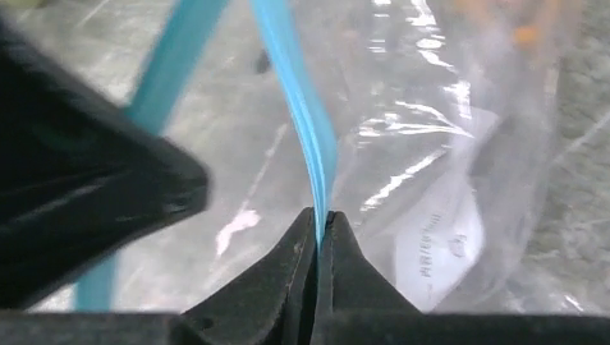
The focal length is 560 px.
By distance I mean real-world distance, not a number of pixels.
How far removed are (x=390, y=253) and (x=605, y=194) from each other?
138 mm

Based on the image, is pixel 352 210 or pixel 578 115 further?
pixel 578 115

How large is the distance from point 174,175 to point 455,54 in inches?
7.44

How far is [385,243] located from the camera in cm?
29.5

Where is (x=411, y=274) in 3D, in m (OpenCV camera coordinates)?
(0.056, 0.053, 0.291)

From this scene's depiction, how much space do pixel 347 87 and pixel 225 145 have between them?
83mm

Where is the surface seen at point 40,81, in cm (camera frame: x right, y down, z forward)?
(-5.5, -1.9, 11.8)

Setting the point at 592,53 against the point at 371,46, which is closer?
the point at 371,46

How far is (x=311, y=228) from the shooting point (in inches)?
5.01

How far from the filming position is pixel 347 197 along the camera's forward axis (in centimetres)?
29.7

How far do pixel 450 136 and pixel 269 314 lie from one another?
0.760 feet

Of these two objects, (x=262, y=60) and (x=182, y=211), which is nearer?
(x=182, y=211)

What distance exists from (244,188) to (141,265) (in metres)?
0.075

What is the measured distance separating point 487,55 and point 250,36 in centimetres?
14.2

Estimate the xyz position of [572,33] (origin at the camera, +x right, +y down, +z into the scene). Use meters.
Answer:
(0.162, -0.084, 0.321)

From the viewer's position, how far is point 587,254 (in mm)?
316

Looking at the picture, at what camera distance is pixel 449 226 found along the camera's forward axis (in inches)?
11.29

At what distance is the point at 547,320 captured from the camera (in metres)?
0.033

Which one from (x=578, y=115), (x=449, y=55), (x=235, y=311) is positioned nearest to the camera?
(x=235, y=311)

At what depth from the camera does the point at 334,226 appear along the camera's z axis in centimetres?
12.5

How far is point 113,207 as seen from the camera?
0.490 ft

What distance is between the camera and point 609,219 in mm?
316

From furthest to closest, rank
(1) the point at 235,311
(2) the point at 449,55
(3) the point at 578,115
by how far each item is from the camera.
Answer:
(3) the point at 578,115, (2) the point at 449,55, (1) the point at 235,311
